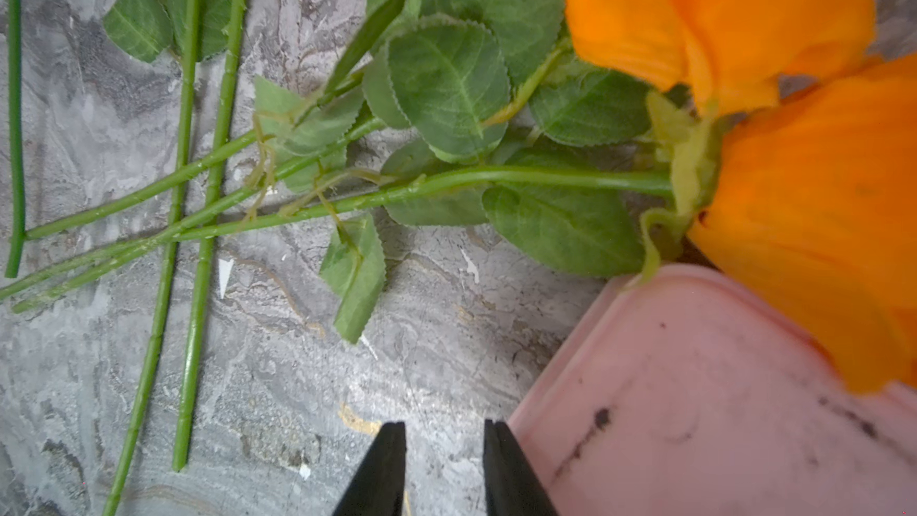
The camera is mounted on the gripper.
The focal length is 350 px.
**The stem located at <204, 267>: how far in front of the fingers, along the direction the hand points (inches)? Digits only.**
3

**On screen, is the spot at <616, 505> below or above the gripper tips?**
below

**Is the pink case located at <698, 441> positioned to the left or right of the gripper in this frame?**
right

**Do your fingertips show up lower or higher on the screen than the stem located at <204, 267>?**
lower

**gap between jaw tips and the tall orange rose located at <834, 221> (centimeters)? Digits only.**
9

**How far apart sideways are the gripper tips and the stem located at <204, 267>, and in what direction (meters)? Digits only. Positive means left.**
0.12

